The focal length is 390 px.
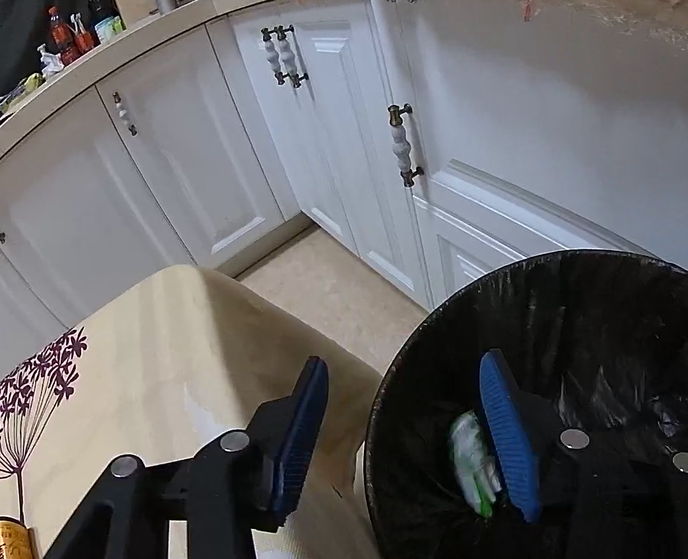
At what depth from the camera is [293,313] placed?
3.503 ft

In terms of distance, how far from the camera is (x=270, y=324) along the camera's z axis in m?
0.28

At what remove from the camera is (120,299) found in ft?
0.79

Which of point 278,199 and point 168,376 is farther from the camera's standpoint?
point 278,199

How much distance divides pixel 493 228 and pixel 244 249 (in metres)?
0.89

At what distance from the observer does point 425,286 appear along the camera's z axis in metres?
0.74

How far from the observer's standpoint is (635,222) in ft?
0.88

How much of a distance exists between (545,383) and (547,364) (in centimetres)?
1.6

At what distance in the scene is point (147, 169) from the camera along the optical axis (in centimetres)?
88.1

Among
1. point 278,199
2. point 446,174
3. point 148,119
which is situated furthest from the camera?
point 278,199

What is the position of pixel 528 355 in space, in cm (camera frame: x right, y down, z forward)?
(14.0, 6.0, 27.3)

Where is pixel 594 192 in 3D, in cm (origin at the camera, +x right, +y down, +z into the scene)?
(22.1, -7.8, 29.2)

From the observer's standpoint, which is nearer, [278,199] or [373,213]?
[373,213]

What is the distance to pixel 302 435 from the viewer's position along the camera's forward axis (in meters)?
0.09

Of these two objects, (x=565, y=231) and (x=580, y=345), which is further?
(x=565, y=231)

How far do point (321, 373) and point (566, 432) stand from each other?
0.233ft

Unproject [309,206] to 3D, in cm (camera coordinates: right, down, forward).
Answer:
(-10.0, -20.6, 111.1)

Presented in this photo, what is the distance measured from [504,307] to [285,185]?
96.5 centimetres

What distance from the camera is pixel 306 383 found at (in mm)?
108

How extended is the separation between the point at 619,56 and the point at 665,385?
0.888 ft

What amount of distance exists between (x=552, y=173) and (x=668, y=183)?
12.0 cm

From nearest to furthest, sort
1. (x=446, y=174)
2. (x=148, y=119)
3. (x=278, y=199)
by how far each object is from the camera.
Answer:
(x=446, y=174), (x=148, y=119), (x=278, y=199)

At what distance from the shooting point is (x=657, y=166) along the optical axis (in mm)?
219
